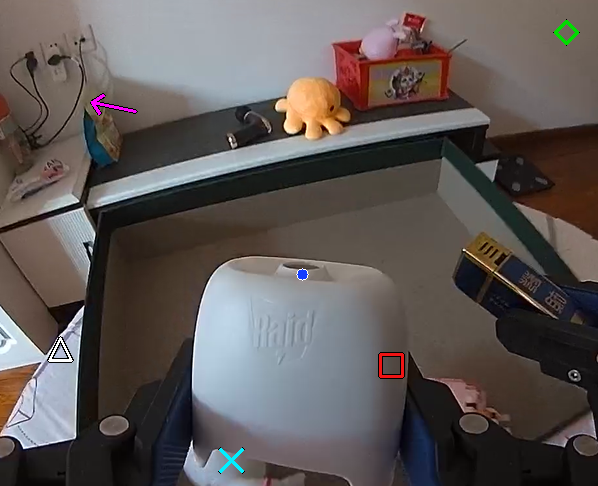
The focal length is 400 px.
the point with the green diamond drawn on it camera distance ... 136.3 cm.
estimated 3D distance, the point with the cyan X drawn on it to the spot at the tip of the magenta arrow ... 112.3 cm.
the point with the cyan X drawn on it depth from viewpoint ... 15.6 cm.
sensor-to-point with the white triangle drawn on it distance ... 25.5 cm.
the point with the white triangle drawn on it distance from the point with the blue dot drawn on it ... 25.6 cm.
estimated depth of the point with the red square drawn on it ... 8.0 cm.
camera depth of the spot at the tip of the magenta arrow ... 99.1 cm.
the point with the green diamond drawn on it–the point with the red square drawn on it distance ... 203.9 cm.
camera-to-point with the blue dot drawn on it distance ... 8.7 cm.
